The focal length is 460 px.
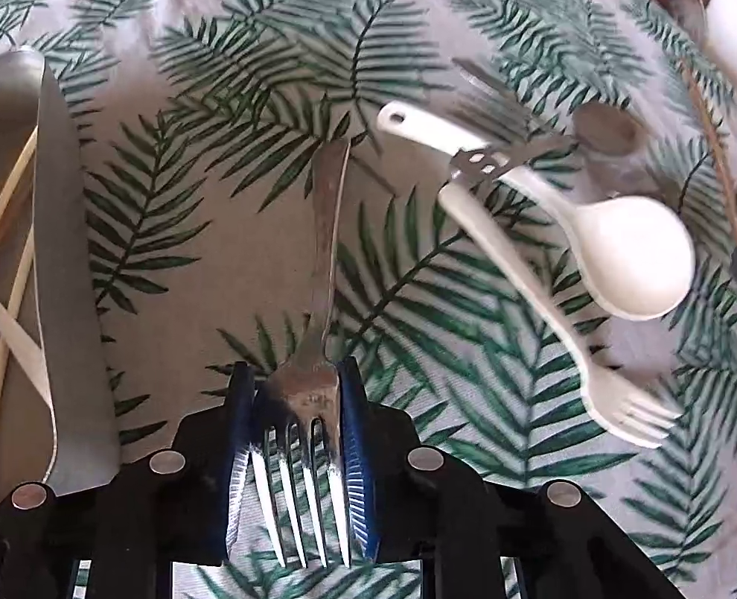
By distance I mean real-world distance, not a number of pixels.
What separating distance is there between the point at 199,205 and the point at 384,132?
0.10 metres

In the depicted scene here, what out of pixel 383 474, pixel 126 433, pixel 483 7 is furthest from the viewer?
pixel 483 7

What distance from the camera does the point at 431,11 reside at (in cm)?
26.8

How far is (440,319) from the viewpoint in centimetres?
18.4

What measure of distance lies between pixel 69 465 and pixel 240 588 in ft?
0.25

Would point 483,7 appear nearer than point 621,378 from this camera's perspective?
No

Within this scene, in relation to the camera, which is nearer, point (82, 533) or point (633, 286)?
point (82, 533)

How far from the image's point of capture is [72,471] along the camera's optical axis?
0.10 meters

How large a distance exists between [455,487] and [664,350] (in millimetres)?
177

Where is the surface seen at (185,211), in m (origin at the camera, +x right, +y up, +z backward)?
(-0.079, 0.038, -0.186)

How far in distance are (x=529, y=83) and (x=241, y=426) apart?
25.8 cm

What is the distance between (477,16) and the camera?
0.896ft

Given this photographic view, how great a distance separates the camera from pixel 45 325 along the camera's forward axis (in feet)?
0.35

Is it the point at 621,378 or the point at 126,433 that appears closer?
the point at 126,433

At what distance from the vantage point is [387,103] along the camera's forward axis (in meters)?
0.23

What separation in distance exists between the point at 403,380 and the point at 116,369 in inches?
4.37

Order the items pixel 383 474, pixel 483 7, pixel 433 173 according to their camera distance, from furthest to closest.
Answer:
pixel 483 7 → pixel 433 173 → pixel 383 474

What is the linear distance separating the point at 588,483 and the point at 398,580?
86 millimetres

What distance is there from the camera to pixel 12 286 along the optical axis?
0.16 meters

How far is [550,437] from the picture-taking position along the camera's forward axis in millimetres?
172

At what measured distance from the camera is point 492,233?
0.19 metres

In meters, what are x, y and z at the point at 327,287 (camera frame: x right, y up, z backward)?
(-0.016, 0.004, -0.178)

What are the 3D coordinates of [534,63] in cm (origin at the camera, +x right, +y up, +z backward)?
(11.6, 15.0, -26.1)
